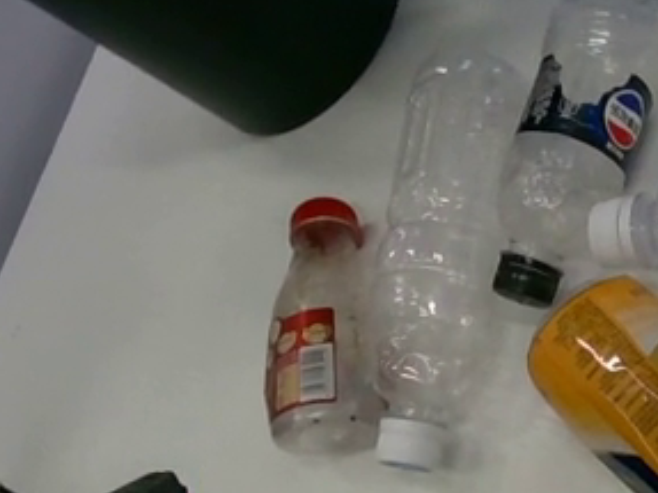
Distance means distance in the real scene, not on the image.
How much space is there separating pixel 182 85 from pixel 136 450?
0.242 metres

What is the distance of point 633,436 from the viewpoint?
31.5 cm

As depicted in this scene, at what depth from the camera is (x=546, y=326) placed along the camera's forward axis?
1.168 feet

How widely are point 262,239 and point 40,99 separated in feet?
1.266

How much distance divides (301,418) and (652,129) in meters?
0.223

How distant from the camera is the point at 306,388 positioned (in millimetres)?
454

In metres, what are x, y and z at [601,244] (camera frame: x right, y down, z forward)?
(0.116, -0.001, 0.377)

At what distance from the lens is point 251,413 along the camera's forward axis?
1.827ft

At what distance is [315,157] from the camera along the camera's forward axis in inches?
24.03

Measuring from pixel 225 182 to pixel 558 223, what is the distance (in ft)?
1.054

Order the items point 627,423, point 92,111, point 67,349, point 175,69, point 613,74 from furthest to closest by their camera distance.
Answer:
point 92,111
point 67,349
point 175,69
point 613,74
point 627,423

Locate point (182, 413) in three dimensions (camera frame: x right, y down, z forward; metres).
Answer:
(-0.095, 0.110, 0.603)

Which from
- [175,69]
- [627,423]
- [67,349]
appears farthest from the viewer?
[67,349]

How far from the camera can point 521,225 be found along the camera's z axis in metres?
0.412

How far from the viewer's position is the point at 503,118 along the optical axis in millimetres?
453

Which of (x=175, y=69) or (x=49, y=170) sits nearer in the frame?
(x=175, y=69)

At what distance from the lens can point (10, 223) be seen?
0.901 meters

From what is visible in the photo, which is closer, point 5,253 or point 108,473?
point 108,473

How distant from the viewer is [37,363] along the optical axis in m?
0.754

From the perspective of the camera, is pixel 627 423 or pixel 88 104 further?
pixel 88 104

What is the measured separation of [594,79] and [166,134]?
0.424m

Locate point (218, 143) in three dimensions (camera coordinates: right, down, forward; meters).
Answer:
(-0.078, -0.073, 0.694)
